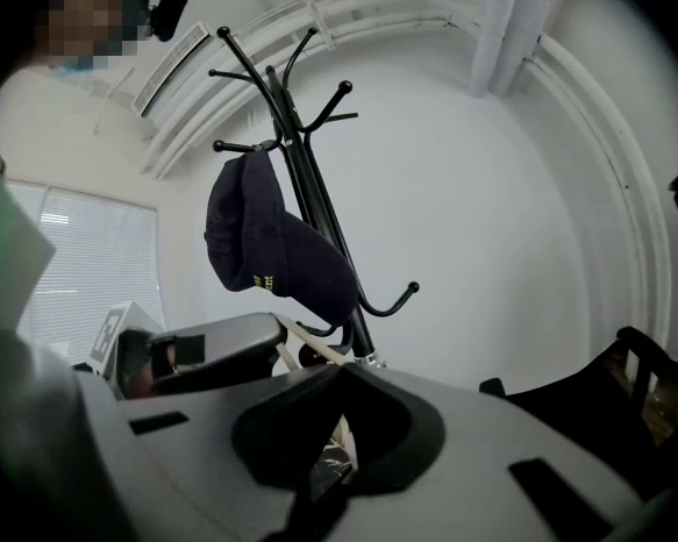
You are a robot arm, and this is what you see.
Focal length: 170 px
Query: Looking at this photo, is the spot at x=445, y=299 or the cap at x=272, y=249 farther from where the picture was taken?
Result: the spot at x=445, y=299
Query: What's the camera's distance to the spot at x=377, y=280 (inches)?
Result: 31.6 inches
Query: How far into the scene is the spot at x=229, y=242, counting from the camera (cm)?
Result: 19.3 centimetres
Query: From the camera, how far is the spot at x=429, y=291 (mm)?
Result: 746 millimetres
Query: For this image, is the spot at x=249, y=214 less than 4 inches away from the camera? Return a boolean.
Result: false
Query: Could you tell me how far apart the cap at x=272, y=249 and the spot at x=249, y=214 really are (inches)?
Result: 1.8 inches
